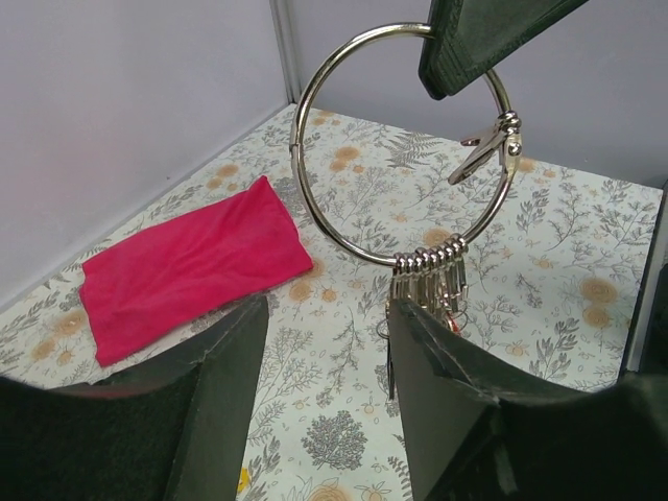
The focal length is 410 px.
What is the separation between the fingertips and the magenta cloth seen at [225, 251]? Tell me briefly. The magenta cloth seen at [225, 251] sits 44.8 centimetres from the gripper's fingertips.
